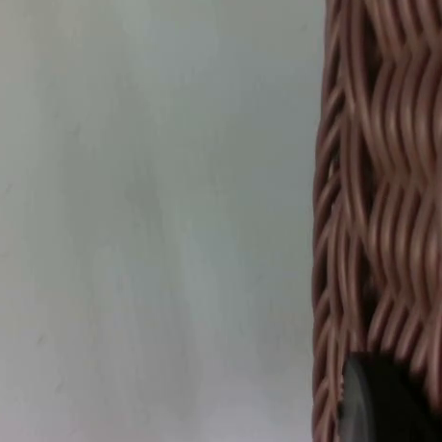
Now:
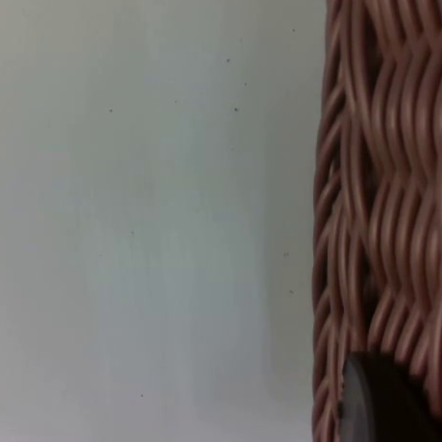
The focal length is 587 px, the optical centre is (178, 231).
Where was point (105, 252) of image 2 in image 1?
out of view
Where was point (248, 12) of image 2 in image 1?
[54, 273]
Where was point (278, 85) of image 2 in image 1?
[104, 340]
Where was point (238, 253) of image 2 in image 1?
out of view
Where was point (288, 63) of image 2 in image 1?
[113, 313]
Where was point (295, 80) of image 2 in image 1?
[124, 328]
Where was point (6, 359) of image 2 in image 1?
out of view
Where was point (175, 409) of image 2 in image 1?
out of view
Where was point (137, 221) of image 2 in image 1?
out of view
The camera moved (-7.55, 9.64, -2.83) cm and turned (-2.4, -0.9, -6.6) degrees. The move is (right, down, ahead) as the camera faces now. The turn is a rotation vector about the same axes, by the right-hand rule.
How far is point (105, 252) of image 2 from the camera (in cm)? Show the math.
In image 1: out of view, so can't triangulate
Depth by eye: about 24.2 cm
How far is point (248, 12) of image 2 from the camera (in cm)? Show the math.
In image 1: (54, 273)
Lens distortion: small
Corrected for the turn = (54, 273) rotated by (2.4, 0.9, 6.6) degrees = (61, 234)
Parallax in y = 234 - 12 = 222 px
Pixels from centre = 234 - 231 = 3 px
Depth = (focal length * move down - pixels from centre * move ahead) / parallax = (587 * 9.64 - 3 * (-2.83)) / 222 = (5658.68 - (-8.49)) / 222 = 5667.17 / 222 = 25.5 cm
